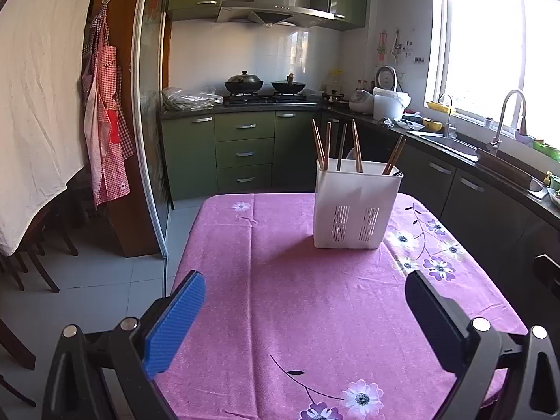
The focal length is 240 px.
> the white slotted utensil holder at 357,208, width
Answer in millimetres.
~139 millimetres
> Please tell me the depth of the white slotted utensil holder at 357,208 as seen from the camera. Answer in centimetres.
~40.9 centimetres
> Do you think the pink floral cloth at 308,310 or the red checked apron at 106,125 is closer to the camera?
The pink floral cloth
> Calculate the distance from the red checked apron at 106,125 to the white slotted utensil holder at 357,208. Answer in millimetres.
~1150 millimetres
